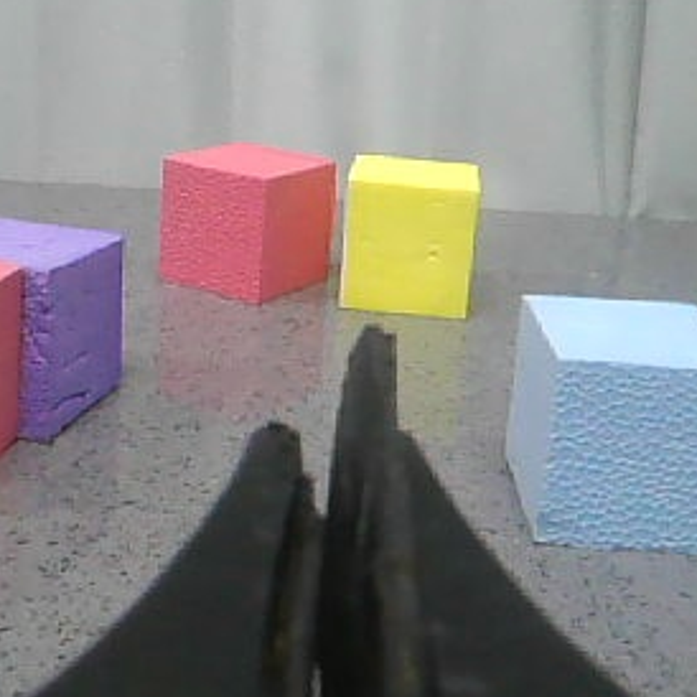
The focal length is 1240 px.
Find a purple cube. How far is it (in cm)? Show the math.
Position in the image: (75, 265)
Opposite edges: (2, 220), (105, 393)
Size in the image = √((105 - 2)² + (393 - 220)²) = 201 px
Physical size ≈ 7.3 cm
Depth = focal length × physical size / size in the image = 1240 × 7.3 / 201 = 45.0 cm
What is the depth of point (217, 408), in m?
0.457
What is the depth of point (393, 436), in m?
0.108
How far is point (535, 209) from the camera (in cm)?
81.2
